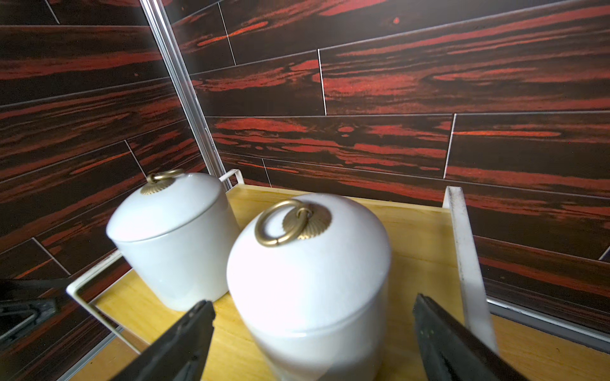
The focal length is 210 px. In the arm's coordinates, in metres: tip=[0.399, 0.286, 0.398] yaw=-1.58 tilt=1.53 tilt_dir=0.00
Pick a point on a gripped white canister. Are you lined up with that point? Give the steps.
Gripped white canister: pixel (172, 228)
Spot straight below the gripper: (309, 310)
Error right in the picture ≈ -0.083 m
Error up in the picture ≈ 0.044 m
Picture right, in the arm's axes = (cos(yaw), sin(yaw)) = (cos(-1.58), sin(-1.58)) = (-0.009, -1.000)
Picture up, in the arm's axes = (-sin(yaw), cos(yaw)) = (1.000, -0.009)
Move = error right × picture right + error up × picture up = -0.083 × (-0.009, -1.000) + 0.044 × (1.000, -0.009) = (0.045, 0.083) m
Target = tip + move = (0.399, 0.286) + (0.045, 0.083) = (0.444, 0.369) m
Distance to move = √(0.045² + 0.083²) = 0.094 m
Lined up (within 0.02 m)? 0.094 ≥ 0.02, so no
